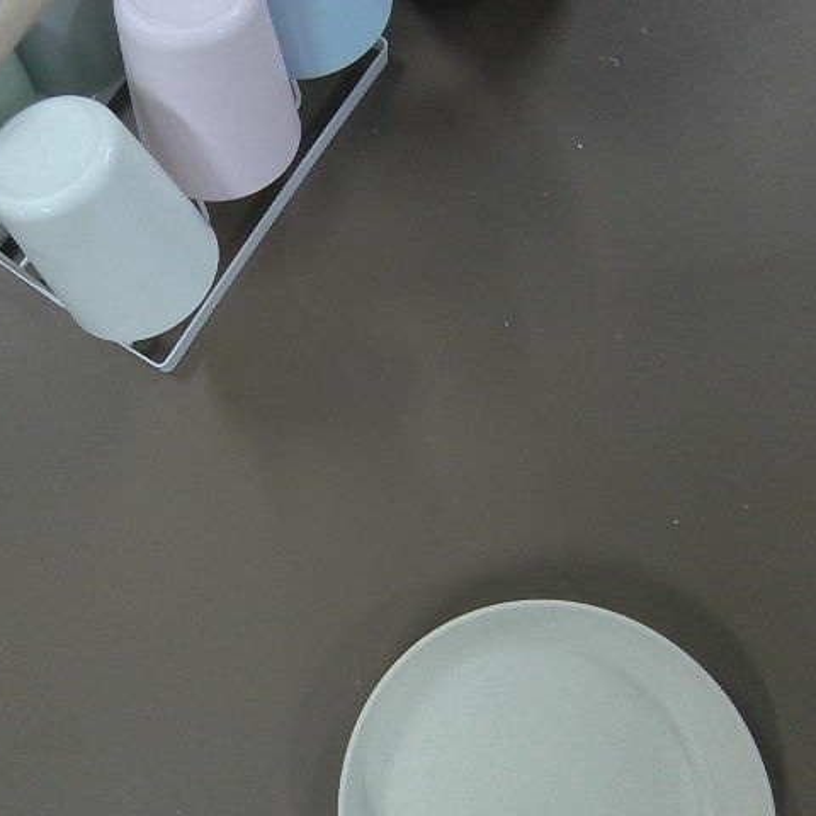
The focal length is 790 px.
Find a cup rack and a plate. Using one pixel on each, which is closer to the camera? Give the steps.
Cup rack: pixel (162, 352), depth ~ 44.6 cm
Plate: pixel (532, 706), depth ~ 39.5 cm
Depths: 39.5 < 44.6
Closer to the camera: plate
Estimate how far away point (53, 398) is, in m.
0.45
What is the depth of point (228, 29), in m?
0.30
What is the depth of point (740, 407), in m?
0.41
